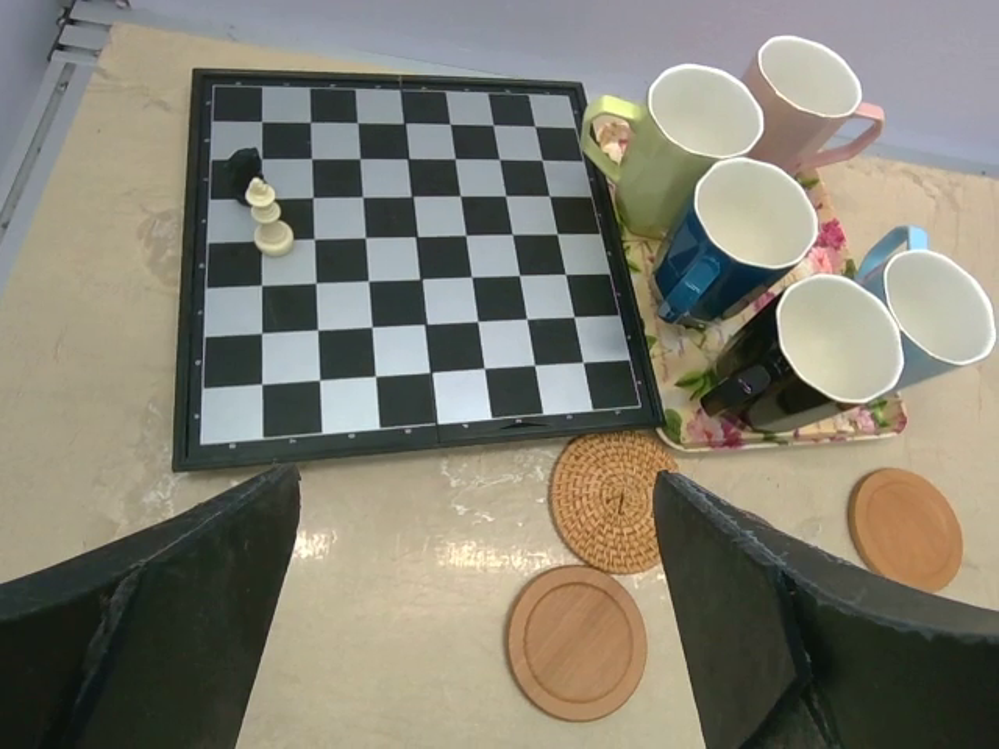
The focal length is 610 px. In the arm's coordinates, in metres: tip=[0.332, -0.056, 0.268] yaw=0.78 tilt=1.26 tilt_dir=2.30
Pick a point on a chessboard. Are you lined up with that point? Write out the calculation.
Chessboard: pixel (448, 300)
Going straight down, the gripper lands at: (428, 579)
Gap right in the image: about 0.004 m
Gap up in the image: about 0.185 m
Image right, in the arm's axes = (cos(yaw), sin(yaw)) = (cos(0.78), sin(0.78)) = (0.711, 0.703)
Image up, in the arm's axes = (-sin(yaw), cos(yaw)) = (-0.703, 0.711)
Move = gap right * image right + gap up * image up = 0.004 * (0.711, 0.703) + 0.185 * (-0.703, 0.711) = (-0.127, 0.134) m
New position = tip + move = (0.332, -0.056) + (-0.127, 0.134) = (0.205, 0.078) m
Distance to move = sqrt((-0.127)^2 + 0.134^2) = 0.185 m
Lined up (within 0.02 m)? 0.185 >= 0.02, so no
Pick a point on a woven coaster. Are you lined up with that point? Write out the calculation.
Woven coaster: pixel (604, 475)
Going straight down, the gripper lands at: (428, 579)
Gap right in the image: about 0.117 m
Gap up in the image: about 0.070 m
Image right, in the arm's axes = (cos(yaw), sin(yaw)) = (cos(0.78), sin(0.78)) = (0.711, 0.703)
Image up, in the arm's axes = (-sin(yaw), cos(yaw)) = (-0.703, 0.711)
Move = gap right * image right + gap up * image up = 0.117 * (0.711, 0.703) + 0.070 * (-0.703, 0.711) = (0.034, 0.132) m
New position = tip + move = (0.332, -0.056) + (0.034, 0.132) = (0.366, 0.076) m
Distance to move = sqrt(0.034^2 + 0.132^2) = 0.136 m
Lined up (within 0.02 m)? 0.136 >= 0.02, so no
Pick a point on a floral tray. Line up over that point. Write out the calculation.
Floral tray: pixel (681, 351)
Going straight down, the gripper lands at: (428, 579)
Gap right in the image: about 0.184 m
Gap up in the image: about 0.169 m
Image right, in the arm's axes = (cos(yaw), sin(yaw)) = (cos(0.78), sin(0.78)) = (0.711, 0.703)
Image up, in the arm's axes = (-sin(yaw), cos(yaw)) = (-0.703, 0.711)
Move = gap right * image right + gap up * image up = 0.184 * (0.711, 0.703) + 0.169 * (-0.703, 0.711) = (0.012, 0.250) m
New position = tip + move = (0.332, -0.056) + (0.012, 0.250) = (0.344, 0.194) m
Distance to move = sqrt(0.012^2 + 0.250^2) = 0.250 m
Lined up before moving (within 0.02 m)? 0.250 >= 0.02, so no
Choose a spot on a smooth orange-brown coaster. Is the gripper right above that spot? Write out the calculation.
Smooth orange-brown coaster: pixel (903, 523)
Going straight down, the gripper lands at: (428, 579)
Gap right in the image: about 0.348 m
Gap up in the image: about 0.043 m
Image right, in the arm's axes = (cos(yaw), sin(yaw)) = (cos(0.78), sin(0.78)) = (0.711, 0.703)
Image up, in the arm's axes = (-sin(yaw), cos(yaw)) = (-0.703, 0.711)
Move = gap right * image right + gap up * image up = 0.348 * (0.711, 0.703) + 0.043 * (-0.703, 0.711) = (0.217, 0.275) m
New position = tip + move = (0.332, -0.056) + (0.217, 0.275) = (0.549, 0.219) m
Distance to move = sqrt(0.217^2 + 0.275^2) = 0.350 m
Lined up (within 0.02 m)? 0.350 >= 0.02, so no
